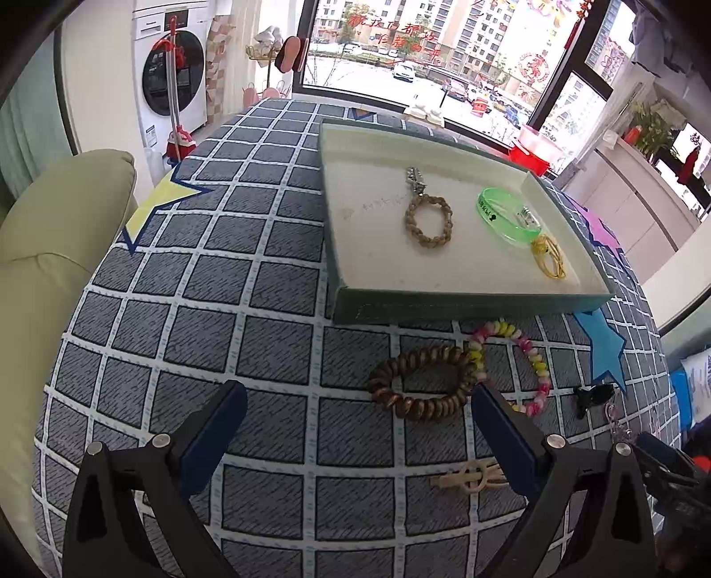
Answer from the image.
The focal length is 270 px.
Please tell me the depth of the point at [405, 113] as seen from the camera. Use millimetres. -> About 1437 millimetres from the camera.
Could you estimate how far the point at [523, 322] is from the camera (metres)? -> Roughly 0.18 metres.
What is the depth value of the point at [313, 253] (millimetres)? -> Looks like 175 millimetres.
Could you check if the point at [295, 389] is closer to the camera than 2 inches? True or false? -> False.
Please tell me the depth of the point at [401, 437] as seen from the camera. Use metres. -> The point at [401, 437] sits about 0.12 metres away.
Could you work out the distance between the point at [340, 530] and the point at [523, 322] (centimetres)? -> 19 centimetres
